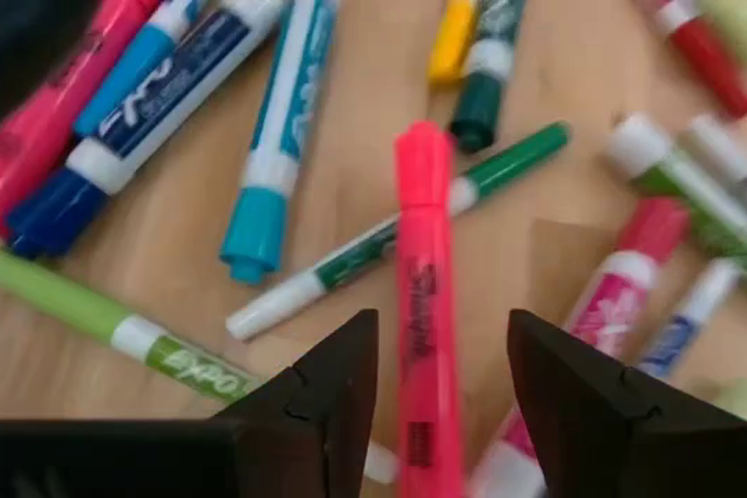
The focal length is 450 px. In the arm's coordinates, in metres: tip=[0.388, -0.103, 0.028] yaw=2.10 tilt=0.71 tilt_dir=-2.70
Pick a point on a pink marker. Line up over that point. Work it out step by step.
Pink marker: pixel (432, 472)
Where the gripper would land: (441, 340)
Offset right in the image ≈ -0.003 m
Offset up in the image ≈ -0.032 m
Image right, in the arm's axes = (cos(yaw), sin(yaw)) = (cos(2.10), sin(2.10)) = (-0.505, 0.863)
Image up, in the arm's axes = (-sin(yaw), cos(yaw)) = (-0.863, -0.505)
Move = offset right × image right + offset up × image up = -0.003 × (-0.505, 0.863) + (-0.032) × (-0.863, -0.505) = (0.029, 0.014) m
New position = tip + move = (0.388, -0.103) + (0.029, 0.014) = (0.417, -0.089) m
Distance to move = √(0.029² + 0.014²) = 0.032 m
Lined up already (within 0.02 m)? 0.032 ≥ 0.02, so no
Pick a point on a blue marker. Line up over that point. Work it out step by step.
Blue marker: pixel (253, 240)
Where the gripper would land: (441, 340)
Offset right in the image ≈ -0.054 m
Offset up in the image ≈ 0.030 m
Image right, in the arm's axes = (cos(yaw), sin(yaw)) = (cos(2.10), sin(2.10)) = (-0.505, 0.863)
Image up, in the arm's axes = (-sin(yaw), cos(yaw)) = (-0.863, -0.505)
Move = offset right × image right + offset up × image up = -0.054 × (-0.505, 0.863) + 0.030 × (-0.863, -0.505) = (0.001, -0.062) m
New position = tip + move = (0.388, -0.103) + (0.001, -0.062) = (0.389, -0.165) m
Distance to move = √(0.001² + (-0.062)²) = 0.062 m
Lined up already (within 0.02 m)? 0.062 ≥ 0.02, so no
